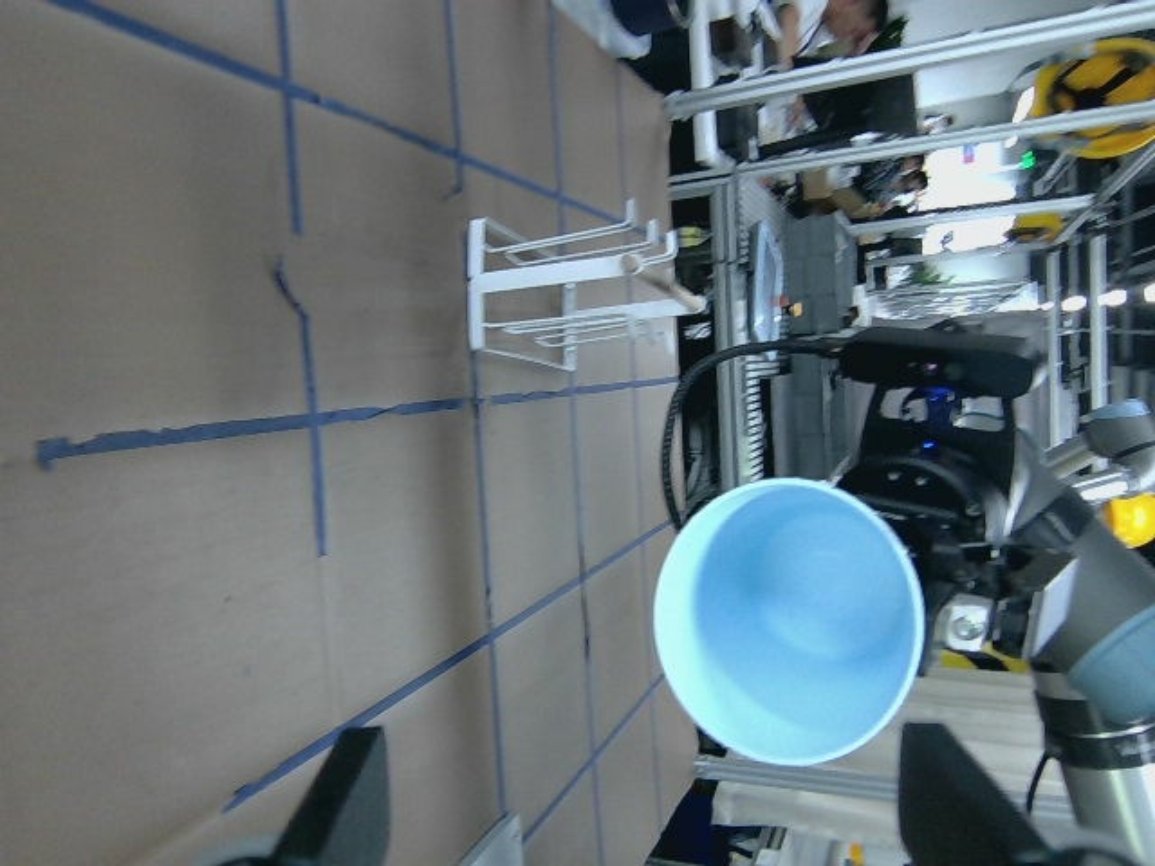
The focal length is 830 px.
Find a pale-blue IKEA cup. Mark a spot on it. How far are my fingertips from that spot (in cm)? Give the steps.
Where the fingertips would meet: at (646, 736), depth ≈ 16.0 cm
Pale-blue IKEA cup: at (787, 603), depth ≈ 30.6 cm
Ahead = object depth - fingertip depth = 30.6 - 16.0 = 14.6 cm
Right of the fingertips ≈ 6.3 cm
Down from the fingertips ≈ 0.4 cm
Straight-line distance = sqrt(ahead^2 + right^2 + down^2) = sqrt(14.6^2 + 6.3^2 + 0.4^2) = 15.9 cm
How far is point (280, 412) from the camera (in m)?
0.59
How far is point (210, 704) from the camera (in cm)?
52.5
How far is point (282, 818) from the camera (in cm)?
58.0
